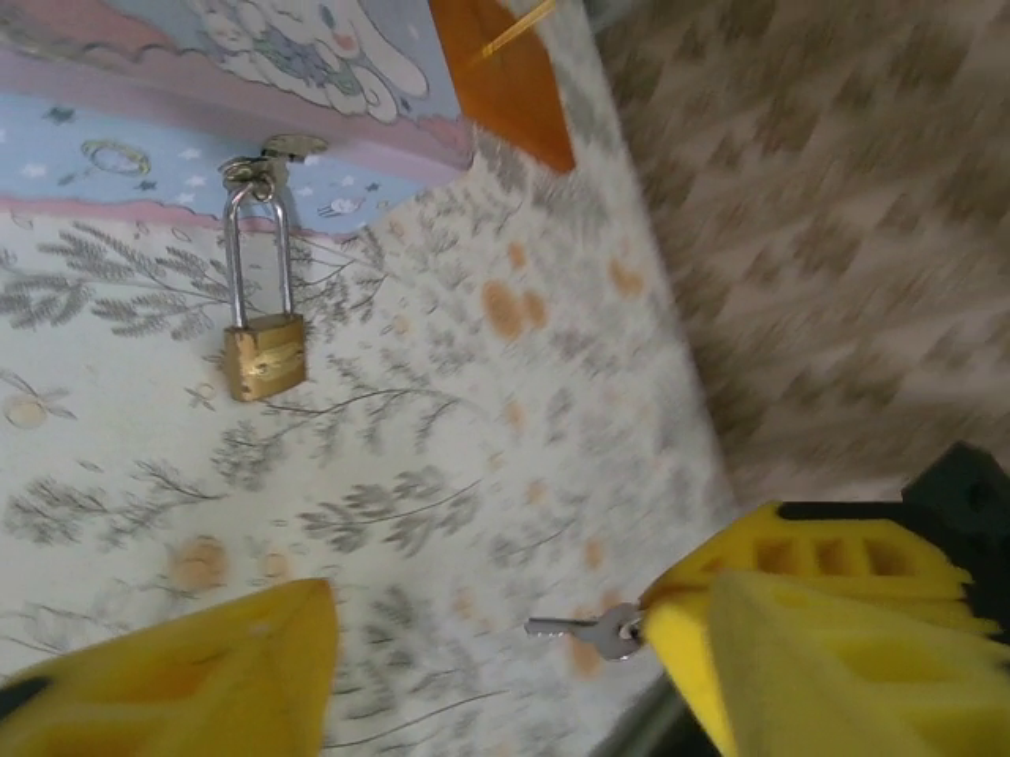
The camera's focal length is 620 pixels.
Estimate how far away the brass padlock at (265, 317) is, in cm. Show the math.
Physical span: about 7.5 cm
Endpoints: (265, 174), (265, 396)
Span in pixels = 396 - 174 = 222 px
Distance = focal length * physical span / span in pixels = 620 * 7.5 / 222 = 20.9 cm
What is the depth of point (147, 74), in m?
0.141
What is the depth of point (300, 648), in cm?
8.1
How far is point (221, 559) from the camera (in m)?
0.198
